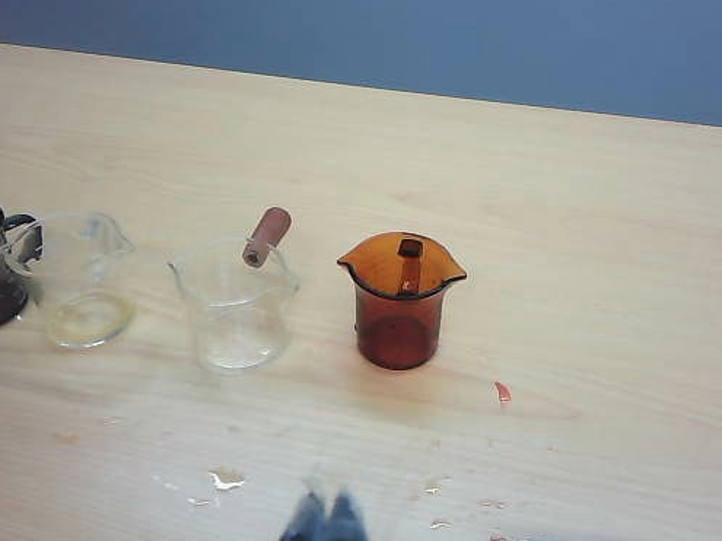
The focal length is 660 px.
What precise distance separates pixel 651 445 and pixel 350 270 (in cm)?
18.5

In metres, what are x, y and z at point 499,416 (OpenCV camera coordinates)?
(0.076, 0.080, 0.364)

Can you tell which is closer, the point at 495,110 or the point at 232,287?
the point at 232,287

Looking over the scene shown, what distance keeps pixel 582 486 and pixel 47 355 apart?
30.9 centimetres

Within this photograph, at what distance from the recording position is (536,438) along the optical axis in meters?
0.353

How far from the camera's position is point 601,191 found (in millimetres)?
536

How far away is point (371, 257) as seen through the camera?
387mm

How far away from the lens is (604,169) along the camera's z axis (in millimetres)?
562

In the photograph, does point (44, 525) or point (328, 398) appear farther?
point (328, 398)

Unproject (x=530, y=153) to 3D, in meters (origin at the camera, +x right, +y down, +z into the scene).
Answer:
(0.151, -0.104, 0.582)

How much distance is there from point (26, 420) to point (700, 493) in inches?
13.79

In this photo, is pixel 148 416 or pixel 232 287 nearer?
pixel 148 416

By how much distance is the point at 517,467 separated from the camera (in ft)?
1.114

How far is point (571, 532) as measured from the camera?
0.313 meters

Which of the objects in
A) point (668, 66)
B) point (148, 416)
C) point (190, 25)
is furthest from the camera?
point (190, 25)

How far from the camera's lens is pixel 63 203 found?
52.3cm

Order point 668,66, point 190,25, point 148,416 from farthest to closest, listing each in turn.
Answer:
point 190,25
point 668,66
point 148,416

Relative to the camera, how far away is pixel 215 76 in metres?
0.706

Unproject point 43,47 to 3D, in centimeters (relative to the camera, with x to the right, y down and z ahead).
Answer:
(-35.7, -25.1, 76.0)

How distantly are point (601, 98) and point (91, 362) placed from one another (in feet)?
1.667

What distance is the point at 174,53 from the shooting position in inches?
28.42

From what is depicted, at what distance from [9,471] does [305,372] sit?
0.155 metres

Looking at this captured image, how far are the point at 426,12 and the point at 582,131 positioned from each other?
0.611 ft
